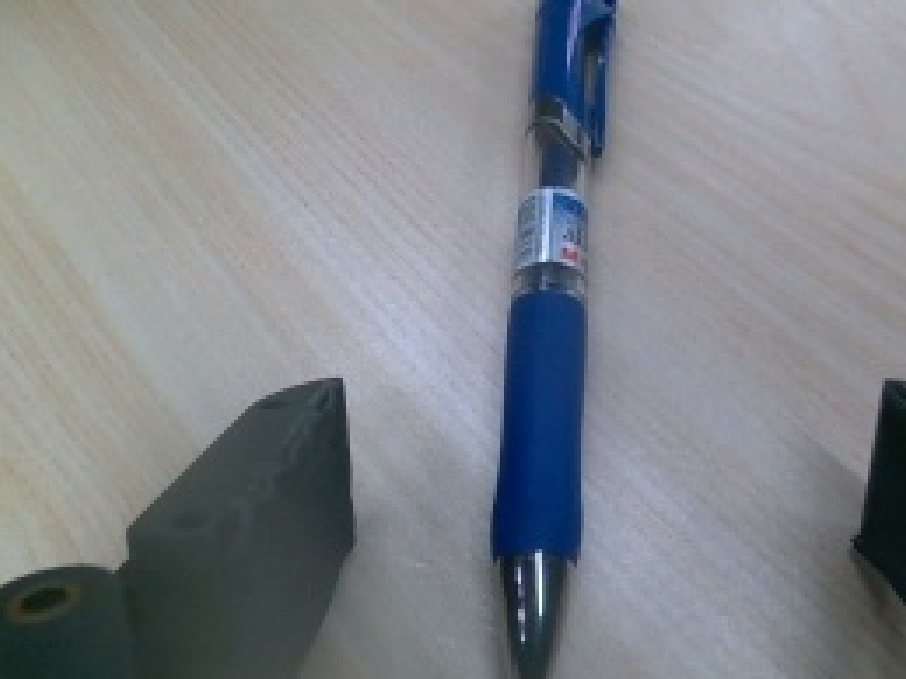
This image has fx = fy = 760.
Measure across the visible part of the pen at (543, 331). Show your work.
Real size ≈ 1.1 cm
Edge pixels: (510, 329), (583, 334)
Apparent size = √((583 − 510)² + (334 − 329)²) = 73 px
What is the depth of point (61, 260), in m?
0.129
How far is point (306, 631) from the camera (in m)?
0.077
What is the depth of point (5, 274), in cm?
12.8
